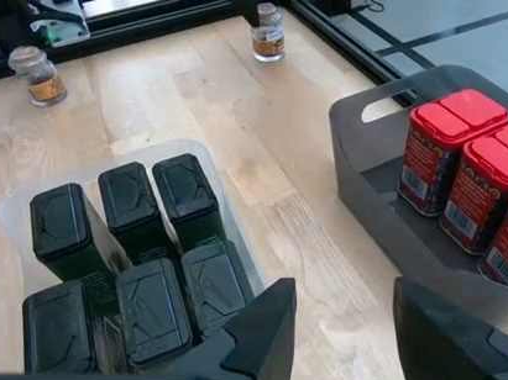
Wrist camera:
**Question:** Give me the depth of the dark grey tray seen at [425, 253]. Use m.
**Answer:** 0.253 meters.

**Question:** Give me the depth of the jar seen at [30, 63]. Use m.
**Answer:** 0.441 meters.

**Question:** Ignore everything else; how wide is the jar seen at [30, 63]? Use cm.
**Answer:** 3.6 centimeters.

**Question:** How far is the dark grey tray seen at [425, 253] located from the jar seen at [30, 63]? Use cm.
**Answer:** 47.0 centimeters.

